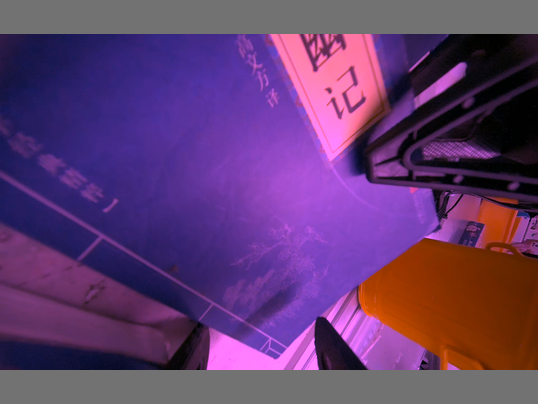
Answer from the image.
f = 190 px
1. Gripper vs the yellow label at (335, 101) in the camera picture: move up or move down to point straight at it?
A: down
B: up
B
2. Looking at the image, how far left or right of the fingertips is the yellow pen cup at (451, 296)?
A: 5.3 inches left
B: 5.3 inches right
B
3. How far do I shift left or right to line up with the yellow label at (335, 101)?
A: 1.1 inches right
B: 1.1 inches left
A
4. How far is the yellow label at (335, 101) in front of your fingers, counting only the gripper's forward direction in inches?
0.7 inches
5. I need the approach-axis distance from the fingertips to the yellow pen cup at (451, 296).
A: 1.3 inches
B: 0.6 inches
A
